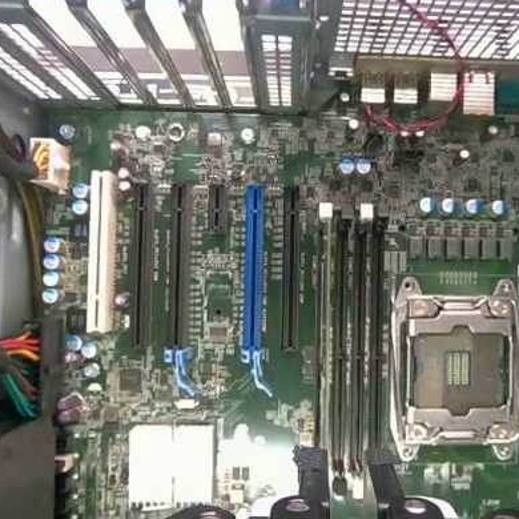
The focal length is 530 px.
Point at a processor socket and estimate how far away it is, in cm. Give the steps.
Position in the image: (461, 393)
Edge pixels: (460, 297), (460, 443)
Size in pixels = 443 - 297 = 146 px
Actual size ≈ 8.3 cm
Distance from the camera = focal length · actual size / size in pixels = 530 · 8.3 / 146 = 30.1 cm
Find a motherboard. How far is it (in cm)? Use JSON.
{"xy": [334, 282], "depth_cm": 29.7}
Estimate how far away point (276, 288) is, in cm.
29.7
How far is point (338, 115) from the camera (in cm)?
30.2
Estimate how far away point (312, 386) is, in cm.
29.6
